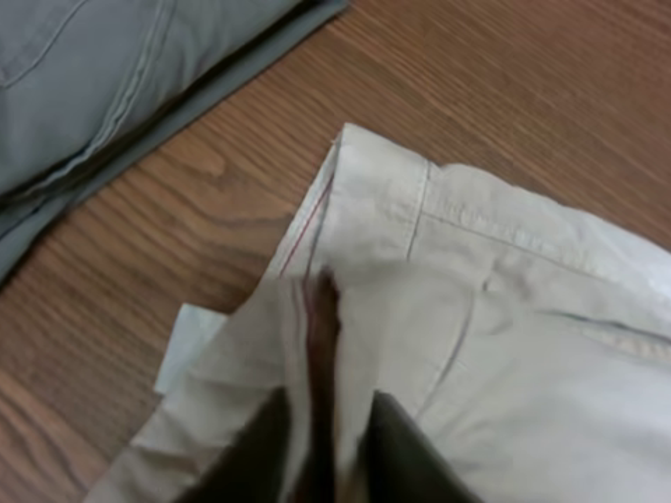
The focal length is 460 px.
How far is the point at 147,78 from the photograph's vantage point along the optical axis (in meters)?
0.166

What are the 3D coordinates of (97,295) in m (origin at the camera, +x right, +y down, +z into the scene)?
(-0.098, 0.018, 0.185)

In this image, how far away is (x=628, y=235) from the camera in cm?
22.2

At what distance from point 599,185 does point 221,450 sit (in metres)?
0.217

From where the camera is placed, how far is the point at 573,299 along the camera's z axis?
21.0 cm

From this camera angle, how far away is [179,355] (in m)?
0.184

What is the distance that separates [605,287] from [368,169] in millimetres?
125

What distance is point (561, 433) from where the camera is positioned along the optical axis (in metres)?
0.193

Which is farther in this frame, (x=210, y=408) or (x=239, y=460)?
(x=210, y=408)

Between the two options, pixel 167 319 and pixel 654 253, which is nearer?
pixel 167 319

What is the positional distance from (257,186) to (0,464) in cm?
14.6

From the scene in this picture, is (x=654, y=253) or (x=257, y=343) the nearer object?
(x=257, y=343)

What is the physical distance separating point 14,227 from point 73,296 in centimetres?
3.4

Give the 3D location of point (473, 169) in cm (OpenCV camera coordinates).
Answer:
(6.7, -4.0, 22.2)

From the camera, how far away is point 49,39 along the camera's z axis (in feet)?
0.545

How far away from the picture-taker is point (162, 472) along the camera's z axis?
0.171 m

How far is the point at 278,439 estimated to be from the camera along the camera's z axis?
71 millimetres

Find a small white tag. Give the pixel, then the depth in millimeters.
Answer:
(189,348), 185 millimeters
